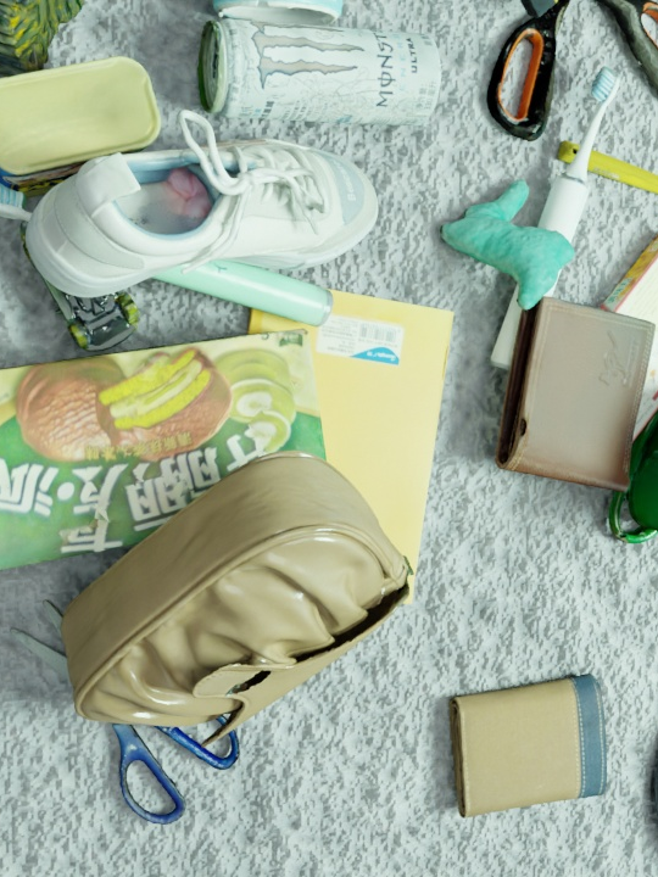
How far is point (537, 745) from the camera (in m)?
0.792
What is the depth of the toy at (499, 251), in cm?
75.6
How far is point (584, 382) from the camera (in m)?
0.755
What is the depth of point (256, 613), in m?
0.600
